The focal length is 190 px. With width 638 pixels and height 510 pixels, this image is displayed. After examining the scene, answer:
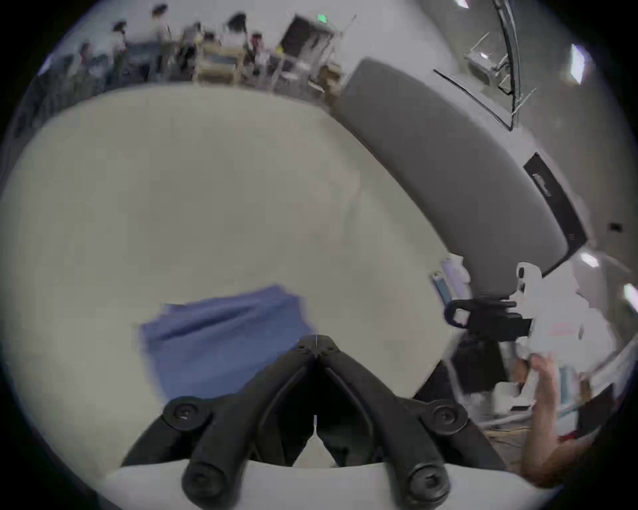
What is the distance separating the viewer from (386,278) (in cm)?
44.4

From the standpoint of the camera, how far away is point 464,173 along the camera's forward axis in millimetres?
584

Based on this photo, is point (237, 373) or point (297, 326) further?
point (297, 326)

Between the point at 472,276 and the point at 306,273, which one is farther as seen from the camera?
the point at 472,276

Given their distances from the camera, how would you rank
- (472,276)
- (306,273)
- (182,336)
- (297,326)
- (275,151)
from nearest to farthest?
(182,336) < (297,326) < (306,273) < (275,151) < (472,276)

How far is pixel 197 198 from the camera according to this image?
0.321 metres

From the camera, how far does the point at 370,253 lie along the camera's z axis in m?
0.466

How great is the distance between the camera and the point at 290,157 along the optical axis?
1.842 feet

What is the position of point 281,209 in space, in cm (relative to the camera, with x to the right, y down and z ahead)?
(-8.5, -10.4, 41.1)

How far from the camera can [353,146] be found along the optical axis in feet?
3.158

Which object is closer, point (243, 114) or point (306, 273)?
point (306, 273)

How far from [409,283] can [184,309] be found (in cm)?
50.8

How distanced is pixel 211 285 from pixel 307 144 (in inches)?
26.55

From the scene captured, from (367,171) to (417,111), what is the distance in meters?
0.418

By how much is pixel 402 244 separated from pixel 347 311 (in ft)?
1.138

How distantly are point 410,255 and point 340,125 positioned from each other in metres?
1.043

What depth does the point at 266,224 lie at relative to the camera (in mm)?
367

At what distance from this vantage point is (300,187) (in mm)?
489

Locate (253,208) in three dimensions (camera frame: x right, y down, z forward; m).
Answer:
(-0.139, -0.100, 0.374)

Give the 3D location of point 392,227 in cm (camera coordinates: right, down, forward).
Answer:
(24.9, -9.7, 60.6)

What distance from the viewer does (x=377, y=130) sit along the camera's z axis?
2.835 feet

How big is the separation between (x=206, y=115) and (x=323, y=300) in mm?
787

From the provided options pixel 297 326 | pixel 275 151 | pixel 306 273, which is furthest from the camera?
pixel 275 151
